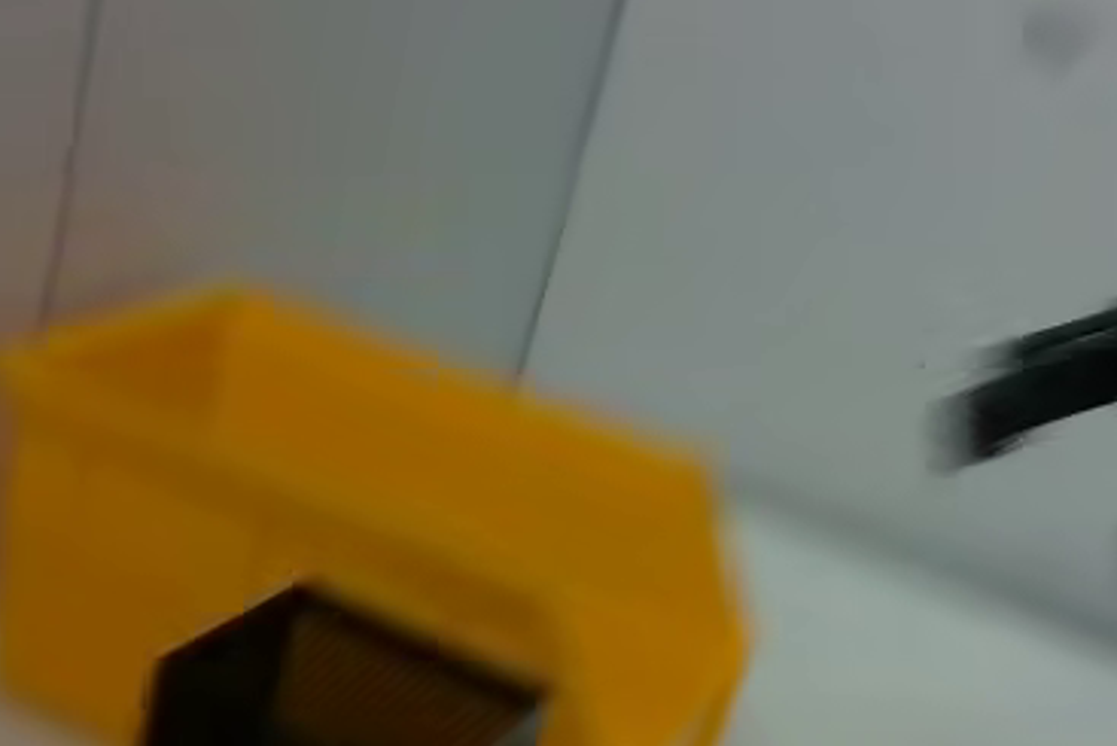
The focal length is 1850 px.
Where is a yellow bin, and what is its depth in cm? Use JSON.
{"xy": [184, 461], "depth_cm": 53.0}
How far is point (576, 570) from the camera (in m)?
0.63
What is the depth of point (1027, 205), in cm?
86.5
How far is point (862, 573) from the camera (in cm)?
89.5
